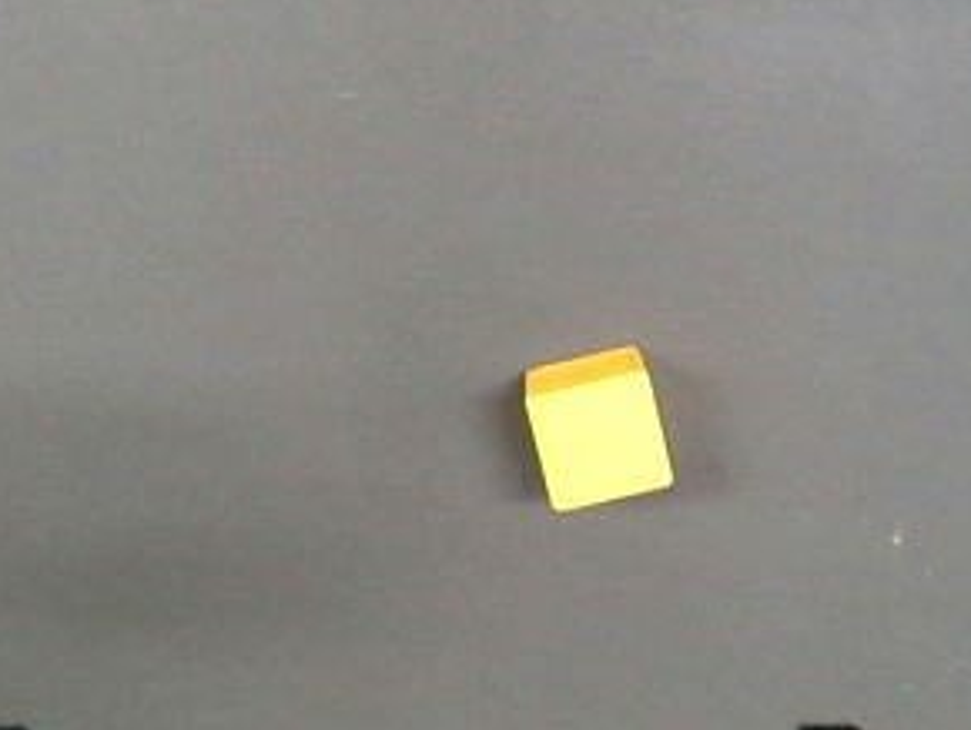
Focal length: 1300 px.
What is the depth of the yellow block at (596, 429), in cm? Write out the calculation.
Actual span ~ 5.8 cm
Opposite edges: (579, 360), (613, 496)
Span in the image = sqrt((613 - 579)**2 + (496 - 360)**2) = 140 px
Distance = focal length * actual span / span in the image = 1300 * 5.8 / 140 = 53.9 cm
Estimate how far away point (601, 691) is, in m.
0.592
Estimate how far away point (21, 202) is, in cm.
55.8
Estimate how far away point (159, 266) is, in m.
0.561
